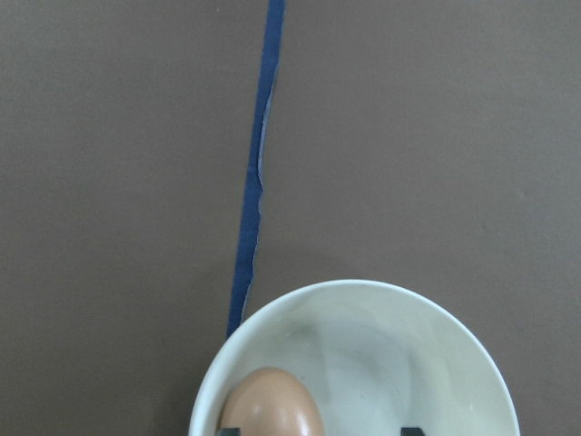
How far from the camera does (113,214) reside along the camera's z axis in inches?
8.39

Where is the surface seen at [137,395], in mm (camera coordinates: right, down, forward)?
(-71, 82, 196)

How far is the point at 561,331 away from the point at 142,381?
20.7 cm

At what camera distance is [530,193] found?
22.5 centimetres

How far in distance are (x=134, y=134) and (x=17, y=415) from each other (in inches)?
5.69

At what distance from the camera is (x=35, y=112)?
0.22 metres

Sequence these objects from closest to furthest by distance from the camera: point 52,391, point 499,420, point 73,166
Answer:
point 499,420 → point 52,391 → point 73,166

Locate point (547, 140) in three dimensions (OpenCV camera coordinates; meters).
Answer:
(0.141, -0.044, 0.231)

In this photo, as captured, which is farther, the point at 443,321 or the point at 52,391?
the point at 52,391

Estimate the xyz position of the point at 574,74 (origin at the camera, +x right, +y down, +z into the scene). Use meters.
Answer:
(0.162, -0.083, 0.240)

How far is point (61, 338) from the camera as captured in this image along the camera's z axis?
0.20 metres

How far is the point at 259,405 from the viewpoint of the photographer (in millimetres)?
166

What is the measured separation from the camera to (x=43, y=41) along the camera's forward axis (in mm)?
230

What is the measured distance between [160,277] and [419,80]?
175mm

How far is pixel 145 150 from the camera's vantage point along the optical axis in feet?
0.72

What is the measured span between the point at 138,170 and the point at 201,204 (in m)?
0.04

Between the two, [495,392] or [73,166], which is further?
[73,166]

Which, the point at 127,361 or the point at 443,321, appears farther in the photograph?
the point at 127,361

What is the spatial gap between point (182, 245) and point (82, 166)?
67mm

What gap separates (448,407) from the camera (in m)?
0.18

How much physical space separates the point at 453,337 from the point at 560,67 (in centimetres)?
17.7

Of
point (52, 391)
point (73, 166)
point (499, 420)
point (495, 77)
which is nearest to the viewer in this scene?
point (499, 420)

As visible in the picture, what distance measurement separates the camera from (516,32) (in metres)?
0.24
